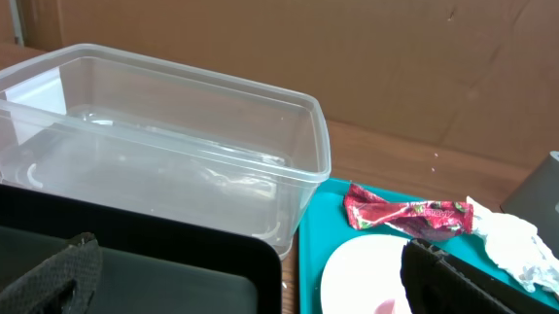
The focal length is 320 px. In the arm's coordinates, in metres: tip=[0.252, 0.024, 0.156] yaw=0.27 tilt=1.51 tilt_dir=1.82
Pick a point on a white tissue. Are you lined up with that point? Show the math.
White tissue: at (516, 249)
Going straight down, the gripper lands: below the image
Gap right in the image ≈ 0.328 m
Gap up in the image ≈ 0.172 m
Image right, in the arm's axes = (cos(yaw), sin(yaw)) = (cos(0.27), sin(0.27)) = (0.964, 0.267)
Image up, in the arm's axes = (-sin(yaw), cos(yaw)) = (-0.267, 0.964)
Move = gap right × image right + gap up × image up = 0.328 × (0.964, 0.267) + 0.172 × (-0.267, 0.964) = (0.270, 0.253) m
New position = tip + move = (0.252, 0.024) + (0.270, 0.253) = (0.522, 0.277) m
Distance to move = √(0.270² + 0.253²) = 0.370 m
Lined up (within 0.02 m)? 0.370 ≥ 0.02, so no
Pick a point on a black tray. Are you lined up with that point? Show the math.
Black tray: at (184, 268)
Going straight down, the gripper lands: below the image
Gap right in the image ≈ -0.022 m
Gap up in the image ≈ 0.114 m
Image right, in the arm's axes = (cos(yaw), sin(yaw)) = (cos(0.27), sin(0.27)) = (0.964, 0.267)
Image up, in the arm's axes = (-sin(yaw), cos(yaw)) = (-0.267, 0.964)
Move = gap right × image right + gap up × image up = -0.022 × (0.964, 0.267) + 0.114 × (-0.267, 0.964) = (-0.052, 0.104) m
New position = tip + move = (0.252, 0.024) + (-0.052, 0.104) = (0.200, 0.128) m
Distance to move = √((-0.052)² + 0.104²) = 0.116 m
Lined up (within 0.02 m)? 0.116 ≥ 0.02, so no
